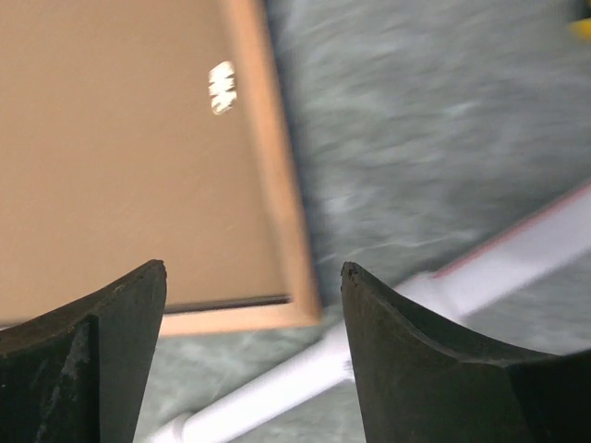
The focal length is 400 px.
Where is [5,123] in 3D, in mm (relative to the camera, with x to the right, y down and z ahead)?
(-184, -62, 238)

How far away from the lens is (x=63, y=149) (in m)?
0.237

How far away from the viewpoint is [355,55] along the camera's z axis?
0.661 ft

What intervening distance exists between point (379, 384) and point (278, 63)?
0.543ft

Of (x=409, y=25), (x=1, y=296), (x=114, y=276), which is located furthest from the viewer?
(x=1, y=296)

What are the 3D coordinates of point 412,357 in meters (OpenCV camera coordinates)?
(0.022, 0.026, 0.077)

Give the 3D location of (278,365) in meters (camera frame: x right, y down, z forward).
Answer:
(-0.011, 0.089, 0.247)

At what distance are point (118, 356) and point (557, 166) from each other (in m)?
0.211

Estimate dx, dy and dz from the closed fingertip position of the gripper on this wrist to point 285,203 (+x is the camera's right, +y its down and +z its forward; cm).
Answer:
(1.1, -2.7, 6.0)

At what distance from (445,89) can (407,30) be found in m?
0.034

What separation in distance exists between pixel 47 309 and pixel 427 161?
0.275 metres

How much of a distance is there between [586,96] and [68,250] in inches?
12.01

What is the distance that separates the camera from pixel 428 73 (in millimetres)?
199

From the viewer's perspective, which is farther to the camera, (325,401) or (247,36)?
(325,401)

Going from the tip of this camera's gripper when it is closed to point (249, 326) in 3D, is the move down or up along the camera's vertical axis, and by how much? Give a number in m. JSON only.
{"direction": "down", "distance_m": 0.044}

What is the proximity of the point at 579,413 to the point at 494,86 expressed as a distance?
188mm

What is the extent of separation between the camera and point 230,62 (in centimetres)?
20.9

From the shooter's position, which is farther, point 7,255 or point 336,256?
point 7,255

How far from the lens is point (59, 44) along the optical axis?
8.64 inches

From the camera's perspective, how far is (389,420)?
3.62 inches

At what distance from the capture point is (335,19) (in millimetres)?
198

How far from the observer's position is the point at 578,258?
0.705 feet

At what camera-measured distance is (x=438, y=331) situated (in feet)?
0.277

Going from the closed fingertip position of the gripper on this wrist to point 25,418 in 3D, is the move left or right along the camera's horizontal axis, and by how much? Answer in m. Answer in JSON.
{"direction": "left", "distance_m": 0.028}

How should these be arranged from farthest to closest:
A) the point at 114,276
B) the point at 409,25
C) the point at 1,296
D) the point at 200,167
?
the point at 1,296 > the point at 114,276 > the point at 200,167 > the point at 409,25

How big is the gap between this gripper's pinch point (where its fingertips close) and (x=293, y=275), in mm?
77

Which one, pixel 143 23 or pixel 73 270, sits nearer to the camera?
pixel 143 23
